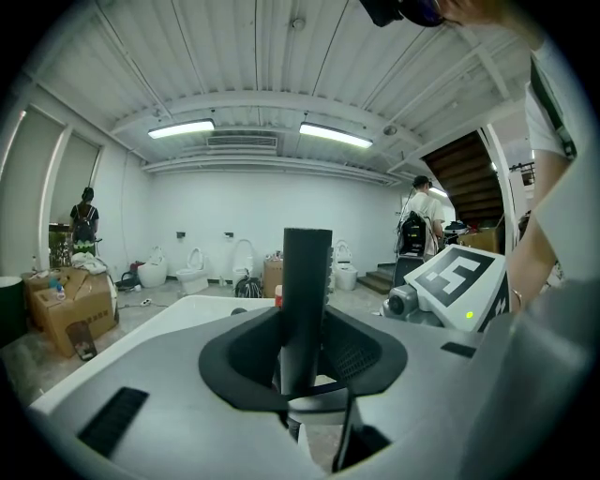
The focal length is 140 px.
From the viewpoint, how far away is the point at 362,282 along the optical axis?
355.8 cm

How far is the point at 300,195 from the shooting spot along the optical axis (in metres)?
3.59

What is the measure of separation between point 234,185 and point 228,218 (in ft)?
2.85

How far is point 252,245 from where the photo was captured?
10.971 ft

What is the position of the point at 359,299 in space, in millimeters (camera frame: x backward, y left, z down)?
(-2630, -1160, 1305)

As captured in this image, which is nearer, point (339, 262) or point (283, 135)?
point (283, 135)

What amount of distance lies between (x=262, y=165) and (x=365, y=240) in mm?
3486

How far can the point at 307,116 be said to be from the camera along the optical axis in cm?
219.9

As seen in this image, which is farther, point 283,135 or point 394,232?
point 394,232

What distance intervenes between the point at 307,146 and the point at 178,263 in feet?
14.44

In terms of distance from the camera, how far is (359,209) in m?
3.93

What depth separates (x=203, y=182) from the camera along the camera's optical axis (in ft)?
10.33

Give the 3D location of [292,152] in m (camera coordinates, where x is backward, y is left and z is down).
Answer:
(-3.409, 0.260, -2.154)

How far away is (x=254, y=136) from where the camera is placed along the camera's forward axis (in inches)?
97.20

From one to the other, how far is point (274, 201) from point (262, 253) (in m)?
1.33

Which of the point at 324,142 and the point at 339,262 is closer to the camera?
the point at 324,142

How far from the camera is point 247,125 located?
92.31 inches
